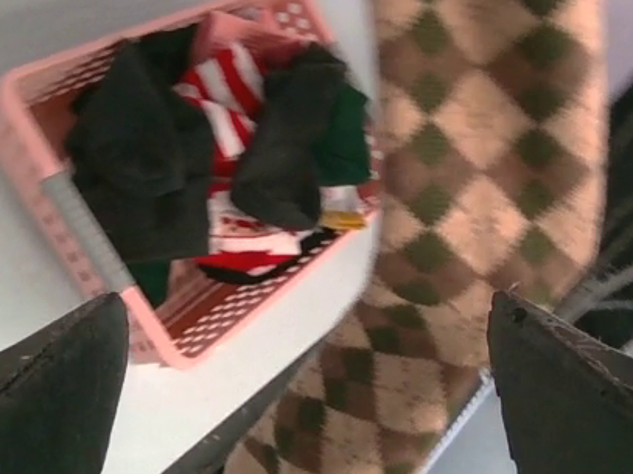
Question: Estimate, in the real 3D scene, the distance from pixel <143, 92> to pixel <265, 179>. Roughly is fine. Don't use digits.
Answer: one hundred two millimetres

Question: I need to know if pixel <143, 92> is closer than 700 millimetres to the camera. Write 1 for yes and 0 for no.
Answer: 1

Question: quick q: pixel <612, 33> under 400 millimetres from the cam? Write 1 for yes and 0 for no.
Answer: 0

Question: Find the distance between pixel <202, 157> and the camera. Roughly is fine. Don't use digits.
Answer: four hundred sixty-four millimetres

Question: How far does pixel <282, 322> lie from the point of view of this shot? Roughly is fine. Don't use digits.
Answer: five hundred seventy-seven millimetres

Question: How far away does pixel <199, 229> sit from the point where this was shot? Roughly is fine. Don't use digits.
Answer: four hundred forty-six millimetres

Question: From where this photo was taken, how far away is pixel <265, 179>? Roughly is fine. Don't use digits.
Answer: four hundred seventy-six millimetres

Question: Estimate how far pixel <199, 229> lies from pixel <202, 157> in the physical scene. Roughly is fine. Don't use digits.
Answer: fifty-three millimetres

